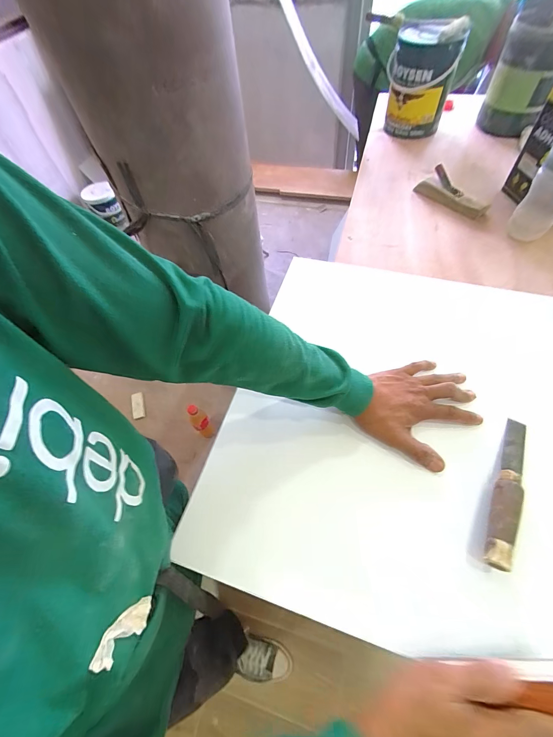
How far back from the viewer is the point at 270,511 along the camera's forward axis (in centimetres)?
42.2

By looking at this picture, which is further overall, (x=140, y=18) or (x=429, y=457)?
(x=140, y=18)

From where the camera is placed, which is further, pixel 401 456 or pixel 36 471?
pixel 401 456

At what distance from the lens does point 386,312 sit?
2.191 ft

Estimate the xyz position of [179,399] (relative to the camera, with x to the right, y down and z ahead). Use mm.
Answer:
(-348, 110, 1130)

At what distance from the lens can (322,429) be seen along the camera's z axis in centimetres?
47.4

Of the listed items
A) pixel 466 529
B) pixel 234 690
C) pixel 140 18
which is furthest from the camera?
pixel 234 690

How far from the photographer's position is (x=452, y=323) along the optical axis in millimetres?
628

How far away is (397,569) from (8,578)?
0.373 m

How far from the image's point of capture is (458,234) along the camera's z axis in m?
0.744

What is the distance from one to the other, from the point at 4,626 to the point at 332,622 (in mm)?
307

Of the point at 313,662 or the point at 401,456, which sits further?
the point at 313,662

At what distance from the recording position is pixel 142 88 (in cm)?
51.7

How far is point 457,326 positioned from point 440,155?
0.660 meters

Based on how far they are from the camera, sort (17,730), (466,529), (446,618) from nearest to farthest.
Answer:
(17,730) → (446,618) → (466,529)

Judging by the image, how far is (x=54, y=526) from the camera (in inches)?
8.63

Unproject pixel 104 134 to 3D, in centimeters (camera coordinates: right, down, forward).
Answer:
(-32.3, -43.8, 59.2)

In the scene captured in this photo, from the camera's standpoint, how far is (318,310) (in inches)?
28.06

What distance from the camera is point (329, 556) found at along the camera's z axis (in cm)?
39.0

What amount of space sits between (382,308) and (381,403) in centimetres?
29.0

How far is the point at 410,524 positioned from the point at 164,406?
3.054 ft

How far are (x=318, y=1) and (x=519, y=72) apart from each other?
1.396m

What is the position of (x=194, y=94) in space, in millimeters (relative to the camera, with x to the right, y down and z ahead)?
(-146, -487, 563)
